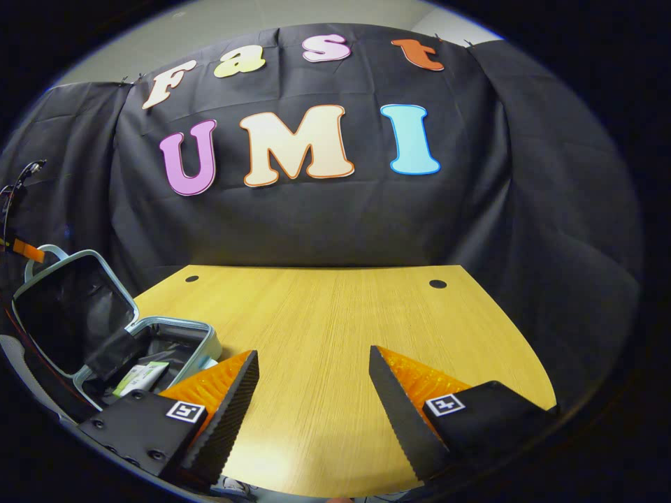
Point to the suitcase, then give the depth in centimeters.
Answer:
(181, 334), 36.9 centimeters

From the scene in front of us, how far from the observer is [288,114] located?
606mm

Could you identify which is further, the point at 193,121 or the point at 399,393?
the point at 193,121

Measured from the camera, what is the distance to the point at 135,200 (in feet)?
2.155

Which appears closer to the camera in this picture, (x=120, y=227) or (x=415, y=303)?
(x=415, y=303)

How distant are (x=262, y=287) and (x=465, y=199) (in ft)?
2.582

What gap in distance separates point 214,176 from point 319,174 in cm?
36.7

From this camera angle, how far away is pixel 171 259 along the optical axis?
0.787 metres

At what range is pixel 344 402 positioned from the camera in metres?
0.278

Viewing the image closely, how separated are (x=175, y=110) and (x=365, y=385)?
1.180 meters

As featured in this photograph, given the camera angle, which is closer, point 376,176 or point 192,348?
point 192,348

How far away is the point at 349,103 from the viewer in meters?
0.600

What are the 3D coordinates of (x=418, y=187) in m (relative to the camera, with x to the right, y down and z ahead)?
(0.278, -0.239, 0.675)

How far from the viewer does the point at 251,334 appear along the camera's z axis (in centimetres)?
44.4

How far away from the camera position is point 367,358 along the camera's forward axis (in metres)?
0.380

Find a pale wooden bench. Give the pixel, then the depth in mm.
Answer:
[338,335], 449 mm

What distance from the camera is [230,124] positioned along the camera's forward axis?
594 mm

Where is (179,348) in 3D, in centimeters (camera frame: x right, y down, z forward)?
(-34.4, 24.7, 36.2)

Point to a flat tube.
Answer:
[141,377]

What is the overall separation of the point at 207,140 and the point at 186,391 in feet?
2.703
